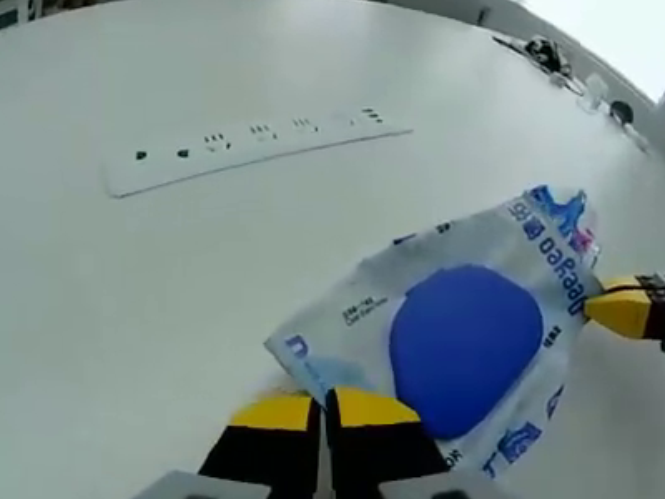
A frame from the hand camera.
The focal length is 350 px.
Order the spot at 235,375 and the spot at 261,74 by distance to the camera: which is closest?
Answer:
The spot at 235,375
how far behind the spot at 148,426, depth-wise, is the spot at 349,208?
Answer:
120mm
Which is at less depth: the spot at 30,135 or the spot at 491,346?
Answer:
The spot at 491,346
How far from the spot at 148,426 is the spot at 501,2?
Answer:
2717mm
How far does the camera sit from the spot at 501,2?
Answer:
1763mm
